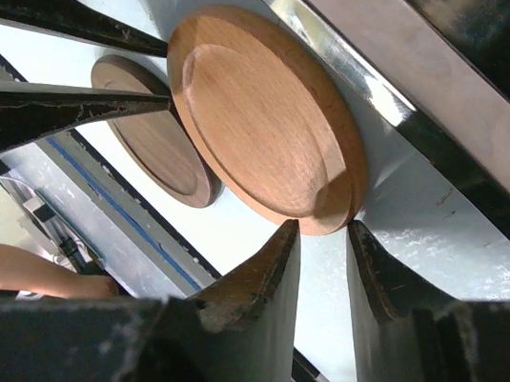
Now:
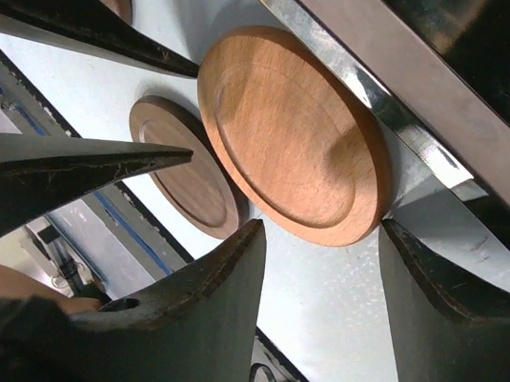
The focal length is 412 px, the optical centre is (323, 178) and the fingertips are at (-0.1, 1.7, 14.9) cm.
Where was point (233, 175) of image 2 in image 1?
[203, 153]
